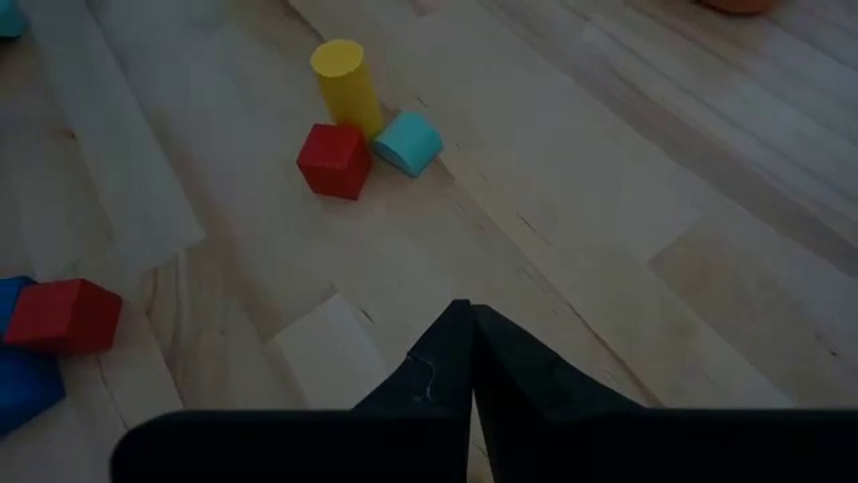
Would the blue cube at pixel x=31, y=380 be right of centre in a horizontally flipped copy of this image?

Yes

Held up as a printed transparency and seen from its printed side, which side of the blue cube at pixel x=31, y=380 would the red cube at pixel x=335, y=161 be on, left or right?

Right

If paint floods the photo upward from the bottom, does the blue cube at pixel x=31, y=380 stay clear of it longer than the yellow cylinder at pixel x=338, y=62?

No

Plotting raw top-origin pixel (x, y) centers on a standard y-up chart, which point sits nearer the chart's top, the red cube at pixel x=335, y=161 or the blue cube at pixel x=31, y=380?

The blue cube

